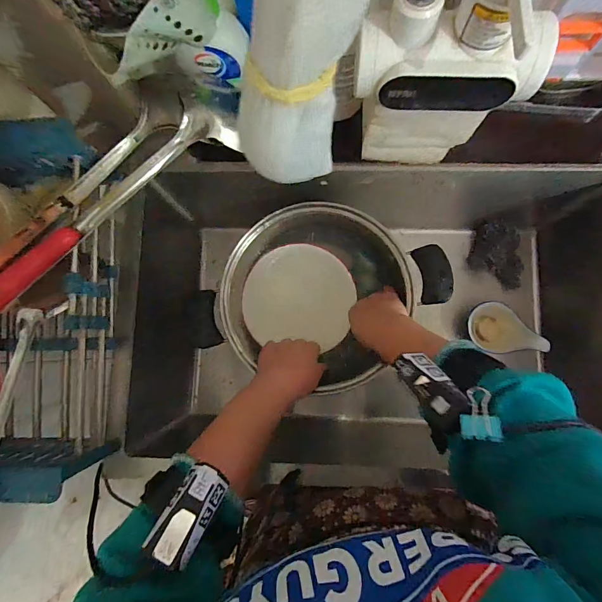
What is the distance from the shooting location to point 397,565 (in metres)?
0.210

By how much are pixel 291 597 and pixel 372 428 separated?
1.806 ft

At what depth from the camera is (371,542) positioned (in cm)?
22.5

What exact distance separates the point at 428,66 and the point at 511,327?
1.411ft

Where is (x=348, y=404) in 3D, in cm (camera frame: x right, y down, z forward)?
(9.7, 21.2, 73.8)

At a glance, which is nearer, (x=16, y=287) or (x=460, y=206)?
(x=16, y=287)

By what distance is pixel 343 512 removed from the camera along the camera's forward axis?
35.6 cm

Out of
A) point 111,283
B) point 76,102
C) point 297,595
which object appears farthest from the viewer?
point 76,102

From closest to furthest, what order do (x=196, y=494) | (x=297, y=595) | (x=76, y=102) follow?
1. (x=297, y=595)
2. (x=196, y=494)
3. (x=76, y=102)

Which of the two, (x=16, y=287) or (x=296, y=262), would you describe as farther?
(x=296, y=262)

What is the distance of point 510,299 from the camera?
606 mm

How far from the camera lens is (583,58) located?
1.311ft

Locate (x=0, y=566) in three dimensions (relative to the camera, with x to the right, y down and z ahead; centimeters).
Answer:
(-41.1, 36.3, 49.4)

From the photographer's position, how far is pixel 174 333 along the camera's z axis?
0.556 meters

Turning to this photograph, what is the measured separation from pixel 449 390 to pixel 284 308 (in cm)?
29.4

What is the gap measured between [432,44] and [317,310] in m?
0.343

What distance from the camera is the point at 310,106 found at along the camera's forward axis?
12.2cm

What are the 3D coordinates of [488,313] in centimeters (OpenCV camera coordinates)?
(30.4, 2.1, 58.6)

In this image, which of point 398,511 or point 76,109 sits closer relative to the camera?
point 398,511

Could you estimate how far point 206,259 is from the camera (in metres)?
0.632

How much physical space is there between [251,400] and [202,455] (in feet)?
0.231

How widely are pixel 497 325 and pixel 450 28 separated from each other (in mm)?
443

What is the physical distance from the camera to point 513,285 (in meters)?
0.602
